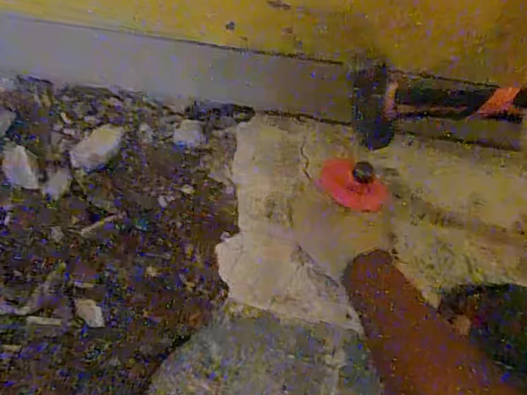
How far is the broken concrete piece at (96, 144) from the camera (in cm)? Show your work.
Edges: (74, 167), (120, 126)
Actual size ≈ 9.5 cm
Apparent size = √((120 - 74)² + (167 - 126)²) = 62 px
Focal length ≈ 470 px
Distance = focal length × actual size / apparent size = 470 × 9.5 / 62 = 72.0 cm
